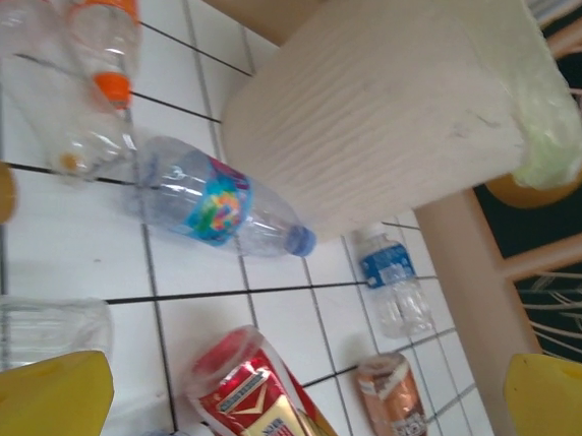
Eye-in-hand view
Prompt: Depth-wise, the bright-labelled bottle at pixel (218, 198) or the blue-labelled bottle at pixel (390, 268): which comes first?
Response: bright-labelled bottle

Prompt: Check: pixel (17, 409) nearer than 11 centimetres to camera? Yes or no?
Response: yes

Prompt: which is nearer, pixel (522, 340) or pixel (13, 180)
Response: pixel (13, 180)

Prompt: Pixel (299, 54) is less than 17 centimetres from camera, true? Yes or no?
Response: no

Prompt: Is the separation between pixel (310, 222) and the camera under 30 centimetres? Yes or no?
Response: no

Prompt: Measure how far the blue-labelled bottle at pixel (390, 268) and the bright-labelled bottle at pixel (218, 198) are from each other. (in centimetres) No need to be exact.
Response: 29

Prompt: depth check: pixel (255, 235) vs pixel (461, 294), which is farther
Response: pixel (461, 294)

